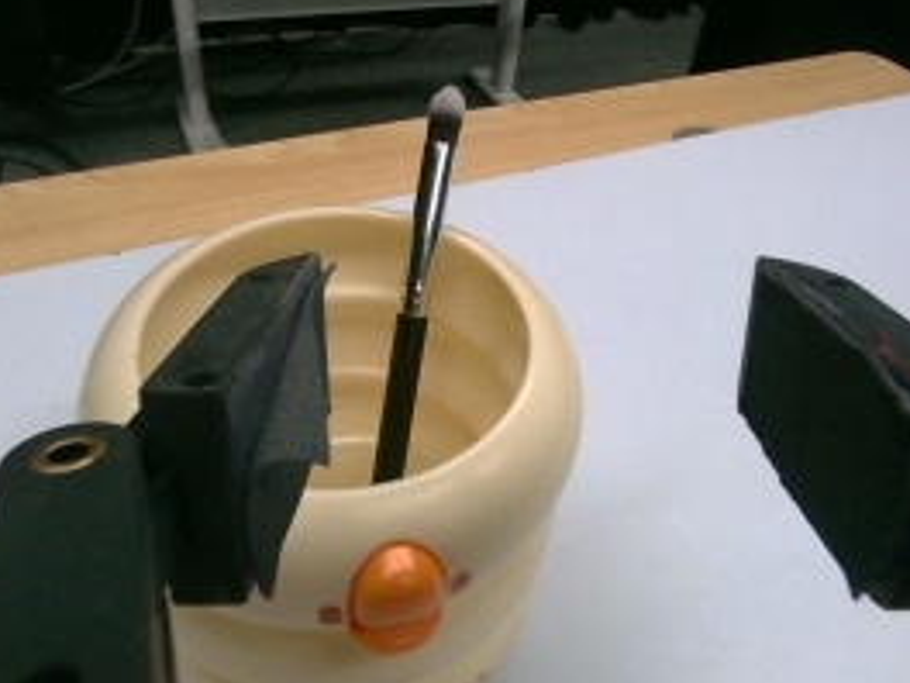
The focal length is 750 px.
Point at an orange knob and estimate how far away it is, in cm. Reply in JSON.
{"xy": [398, 591], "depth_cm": 12.3}
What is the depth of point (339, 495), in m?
0.125
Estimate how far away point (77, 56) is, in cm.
164.4
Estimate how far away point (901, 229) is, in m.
0.384
